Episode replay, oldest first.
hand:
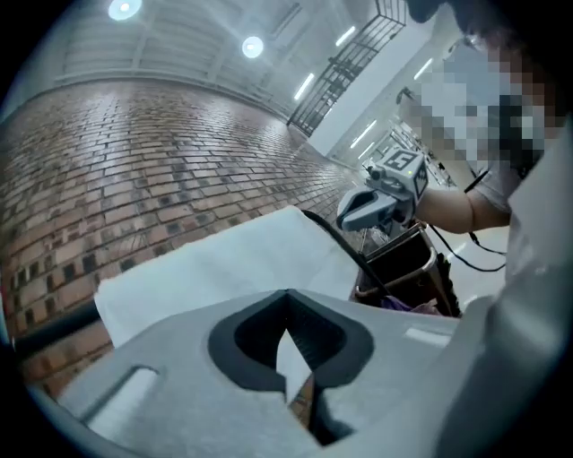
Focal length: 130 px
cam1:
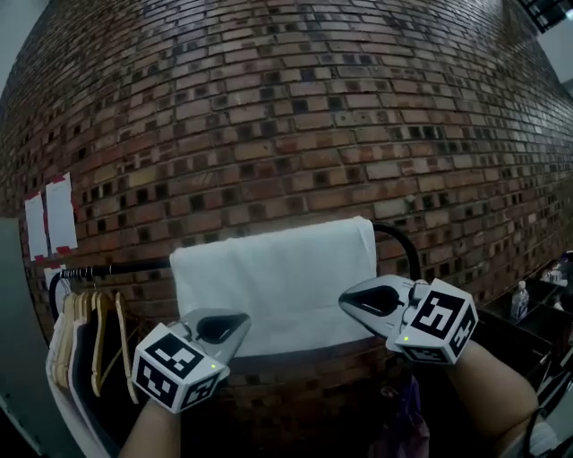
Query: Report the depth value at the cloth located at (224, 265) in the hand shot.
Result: 172 mm
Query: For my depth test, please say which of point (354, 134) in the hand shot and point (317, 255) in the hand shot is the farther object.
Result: point (354, 134) in the hand shot
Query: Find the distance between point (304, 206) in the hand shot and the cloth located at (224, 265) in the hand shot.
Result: 773 mm
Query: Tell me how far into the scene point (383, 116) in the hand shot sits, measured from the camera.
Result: 2755 mm
